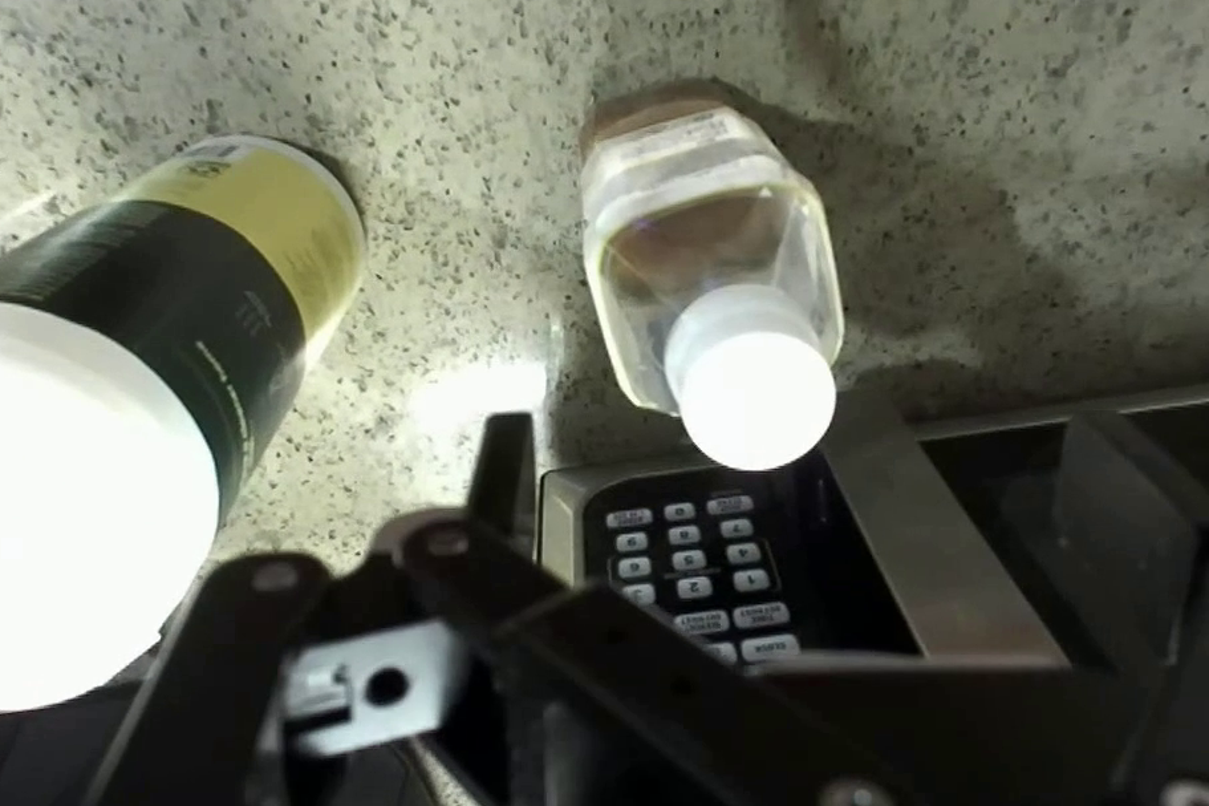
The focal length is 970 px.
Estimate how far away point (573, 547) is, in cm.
35.0
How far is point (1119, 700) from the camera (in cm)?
9.2
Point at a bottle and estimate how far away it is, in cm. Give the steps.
Position in the image: (708, 259)
Edge pixels: (595, 302), (832, 253)
Size in the image = √((832 − 595)² + (302 − 253)²) = 242 px
True size ≈ 5.8 cm
Depth = focal length × true size ÷ size in the image = 970 × 5.8 ÷ 242 = 23.2 cm
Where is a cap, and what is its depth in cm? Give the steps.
Position in the image: (750, 375)
Edge pixels: (715, 289), (783, 464)
Size in the image = √((783 − 715)² + (464 − 289)²) = 188 px
True size ≈ 3.9 cm
Depth = focal length × true size ÷ size in the image = 970 × 3.9 ÷ 188 = 20.1 cm
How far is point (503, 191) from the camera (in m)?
0.387
